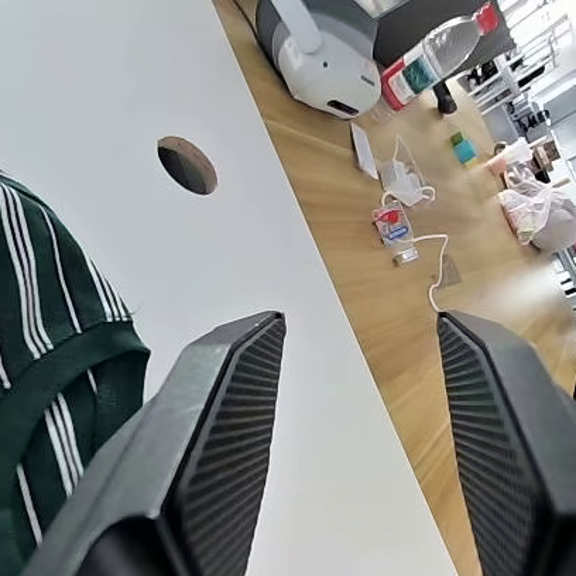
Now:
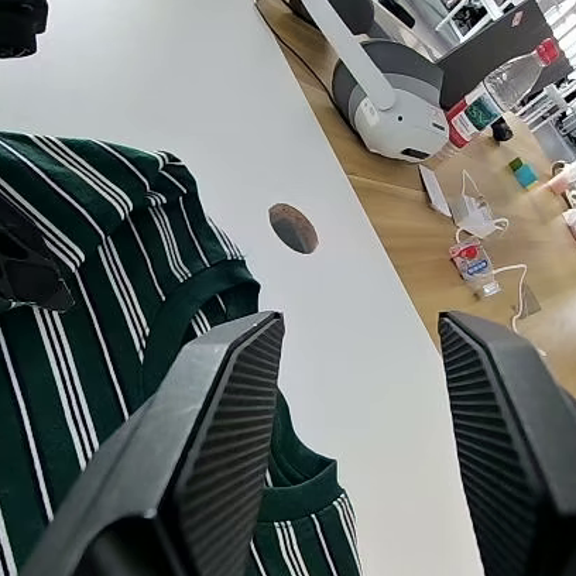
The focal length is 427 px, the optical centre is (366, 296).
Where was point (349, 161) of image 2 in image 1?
[268, 104]
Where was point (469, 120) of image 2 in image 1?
[406, 82]
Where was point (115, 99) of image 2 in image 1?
out of view
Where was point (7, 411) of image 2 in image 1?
out of view
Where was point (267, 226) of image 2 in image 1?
[155, 159]
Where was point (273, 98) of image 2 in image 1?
[181, 21]
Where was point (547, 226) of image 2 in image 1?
[481, 204]
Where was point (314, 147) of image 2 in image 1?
[226, 83]
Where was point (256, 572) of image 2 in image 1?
hidden
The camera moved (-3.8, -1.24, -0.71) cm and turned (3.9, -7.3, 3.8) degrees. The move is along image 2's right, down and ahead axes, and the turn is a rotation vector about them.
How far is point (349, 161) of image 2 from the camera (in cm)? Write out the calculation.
Same point in image 1: (268, 104)
Lens distortion: small
Corrected for the turn = (268, 104) rotated by (-3.9, 7.3, -3.8) degrees = (315, 146)
Parallax in x = 315 - 349 = -34 px
Pixels from centre = 315 - 366 = -51 px
Depth = (focal length · move right - pixels from centre · move ahead) / parallax = (427 · (-3.8) - (-51) · (-0.71)) / (-34) = (-1622.6 - 36.21) / (-34) = -1658.81 / (-34) = 48.8 cm
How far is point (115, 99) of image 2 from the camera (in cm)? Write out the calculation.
Same point in image 1: out of view, so can't triangulate
Estimated depth ≈ 28.4 cm
